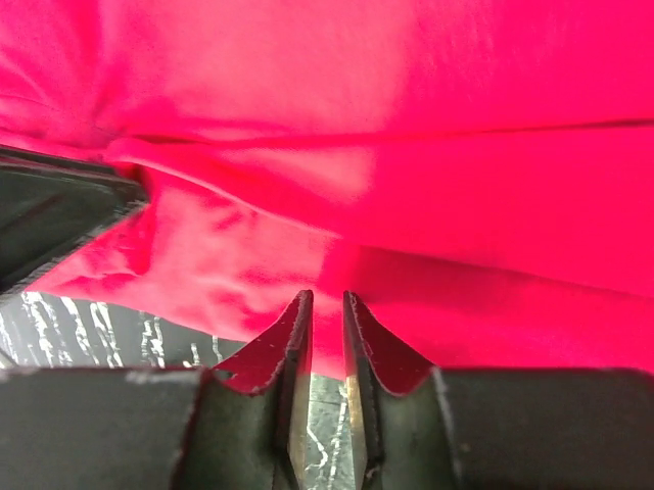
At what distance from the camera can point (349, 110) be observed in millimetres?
129

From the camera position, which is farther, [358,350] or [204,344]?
[204,344]

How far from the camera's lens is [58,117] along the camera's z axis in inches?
8.92

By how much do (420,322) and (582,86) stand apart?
8.4 centimetres

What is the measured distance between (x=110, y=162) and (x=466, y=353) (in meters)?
0.182

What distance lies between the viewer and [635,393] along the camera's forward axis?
33 mm

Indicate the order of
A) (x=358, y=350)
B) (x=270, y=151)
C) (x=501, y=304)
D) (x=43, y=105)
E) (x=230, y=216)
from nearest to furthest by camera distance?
1. (x=358, y=350)
2. (x=501, y=304)
3. (x=270, y=151)
4. (x=230, y=216)
5. (x=43, y=105)

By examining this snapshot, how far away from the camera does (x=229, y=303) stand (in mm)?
192

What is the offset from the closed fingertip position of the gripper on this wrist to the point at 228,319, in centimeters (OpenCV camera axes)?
(-4.9, 1.5, 4.7)

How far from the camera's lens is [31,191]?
0.164 meters

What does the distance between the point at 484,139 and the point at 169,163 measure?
0.129 m

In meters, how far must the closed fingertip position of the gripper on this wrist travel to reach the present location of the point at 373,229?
0.033

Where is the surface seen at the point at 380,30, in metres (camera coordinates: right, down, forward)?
(0.014, -0.064, 0.116)

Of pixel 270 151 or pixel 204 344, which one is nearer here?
pixel 270 151

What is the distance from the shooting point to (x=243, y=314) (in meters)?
0.188

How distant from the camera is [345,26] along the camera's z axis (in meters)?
0.121

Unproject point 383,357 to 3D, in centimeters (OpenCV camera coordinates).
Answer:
(1.1, 2.3, 8.6)

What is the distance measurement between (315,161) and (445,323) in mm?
71

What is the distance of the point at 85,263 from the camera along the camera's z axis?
0.733 feet

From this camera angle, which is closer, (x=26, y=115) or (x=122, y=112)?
(x=122, y=112)

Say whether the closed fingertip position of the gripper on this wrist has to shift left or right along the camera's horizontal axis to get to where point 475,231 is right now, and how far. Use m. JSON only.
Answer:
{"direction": "right", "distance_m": 0.045}

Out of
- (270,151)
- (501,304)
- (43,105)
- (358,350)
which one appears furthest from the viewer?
(43,105)

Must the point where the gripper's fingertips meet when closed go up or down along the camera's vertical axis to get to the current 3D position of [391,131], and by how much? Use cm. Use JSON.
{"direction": "up", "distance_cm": 5.6}

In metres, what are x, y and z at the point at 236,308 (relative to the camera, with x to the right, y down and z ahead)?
(-0.045, 0.028, 0.190)

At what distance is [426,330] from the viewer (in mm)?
141

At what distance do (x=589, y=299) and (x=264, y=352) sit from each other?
90 millimetres

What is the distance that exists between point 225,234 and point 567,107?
0.445 ft
